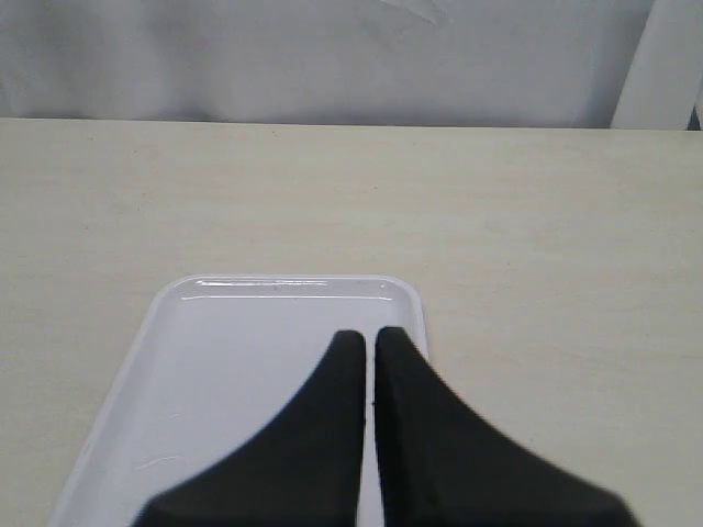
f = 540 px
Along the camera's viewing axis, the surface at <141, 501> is 296 mm out.
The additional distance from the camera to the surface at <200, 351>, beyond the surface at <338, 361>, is 287 mm.
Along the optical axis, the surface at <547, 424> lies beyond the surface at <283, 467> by 271 mm.
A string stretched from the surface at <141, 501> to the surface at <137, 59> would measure 540 mm.
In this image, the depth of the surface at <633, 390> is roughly 357 mm.
